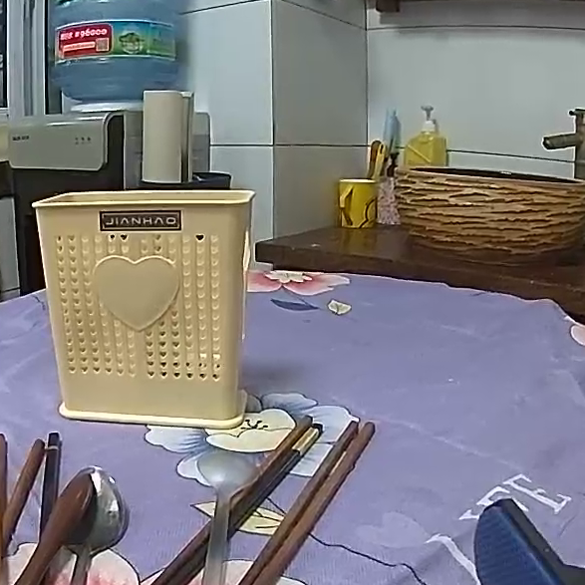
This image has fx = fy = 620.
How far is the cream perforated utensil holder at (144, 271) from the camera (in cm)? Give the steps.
Real size ≈ 13.3 cm
Edges: (49, 306), (244, 309)
Size in pixels = √((244 - 49)² + (309 - 306)²) = 195 px
Depth = focal length · real size / size in pixels = 620 · 13.3 / 195 = 42.3 cm
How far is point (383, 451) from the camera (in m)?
0.38
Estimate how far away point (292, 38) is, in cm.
114.7
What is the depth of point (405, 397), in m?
0.46
